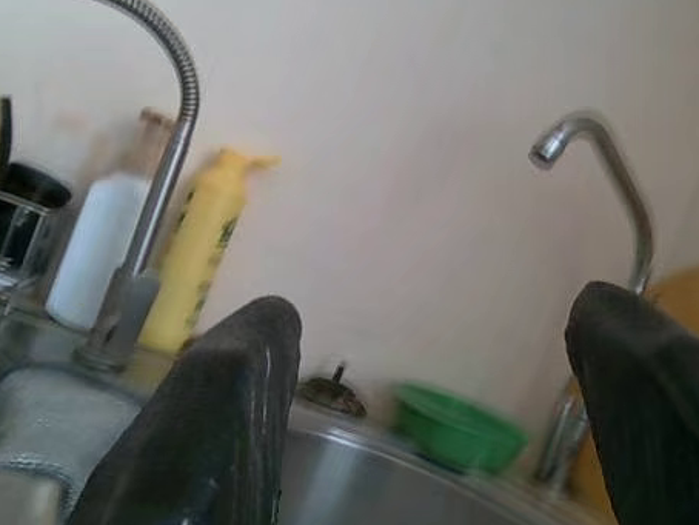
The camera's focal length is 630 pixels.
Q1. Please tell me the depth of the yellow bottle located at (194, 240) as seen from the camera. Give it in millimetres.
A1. 553 millimetres

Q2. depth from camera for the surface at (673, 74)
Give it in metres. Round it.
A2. 0.81 metres

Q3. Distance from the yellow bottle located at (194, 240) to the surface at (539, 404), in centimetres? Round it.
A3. 45 centimetres

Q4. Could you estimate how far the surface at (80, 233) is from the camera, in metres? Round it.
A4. 0.52 metres

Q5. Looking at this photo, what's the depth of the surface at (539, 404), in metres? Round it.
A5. 0.75 metres

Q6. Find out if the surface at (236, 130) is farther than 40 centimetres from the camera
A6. yes

